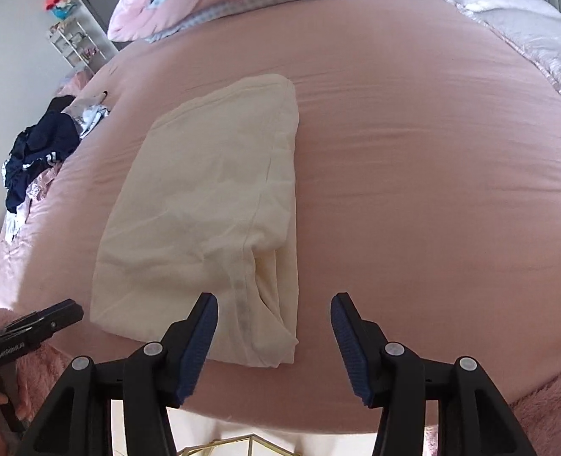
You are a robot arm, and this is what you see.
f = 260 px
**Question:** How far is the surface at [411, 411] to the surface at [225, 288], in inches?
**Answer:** 4.7 inches

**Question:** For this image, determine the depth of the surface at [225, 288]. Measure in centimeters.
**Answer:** 14.6 centimeters

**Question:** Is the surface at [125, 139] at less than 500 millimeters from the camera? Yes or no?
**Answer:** yes

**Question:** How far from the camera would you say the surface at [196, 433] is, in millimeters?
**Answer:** 486 millimeters

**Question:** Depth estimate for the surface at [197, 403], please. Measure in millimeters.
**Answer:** 154 millimeters

